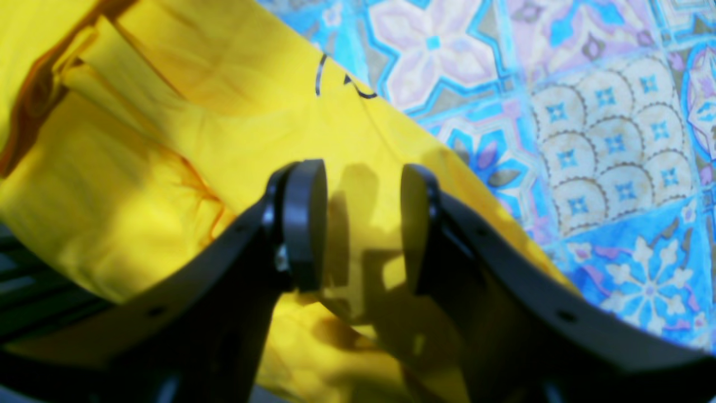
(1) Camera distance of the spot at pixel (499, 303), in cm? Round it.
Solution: 6
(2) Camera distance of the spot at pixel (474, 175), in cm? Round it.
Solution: 18
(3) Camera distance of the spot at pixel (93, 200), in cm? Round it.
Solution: 19
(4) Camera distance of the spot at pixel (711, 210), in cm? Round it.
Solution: 19
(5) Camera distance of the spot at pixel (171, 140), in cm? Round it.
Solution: 18
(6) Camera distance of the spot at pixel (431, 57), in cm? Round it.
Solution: 19
